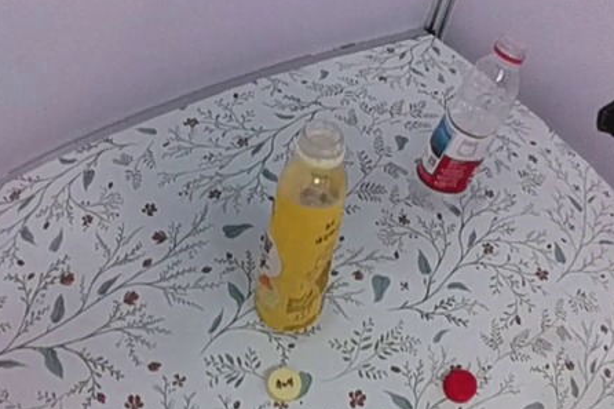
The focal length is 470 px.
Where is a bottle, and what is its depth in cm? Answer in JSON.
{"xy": [299, 240], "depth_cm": 31.7}
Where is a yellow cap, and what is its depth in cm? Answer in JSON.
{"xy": [284, 382], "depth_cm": 39.8}
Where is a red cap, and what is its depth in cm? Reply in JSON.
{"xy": [461, 384], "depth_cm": 42.1}
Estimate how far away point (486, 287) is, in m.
0.50
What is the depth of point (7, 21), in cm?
36.4
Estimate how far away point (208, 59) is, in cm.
58.8
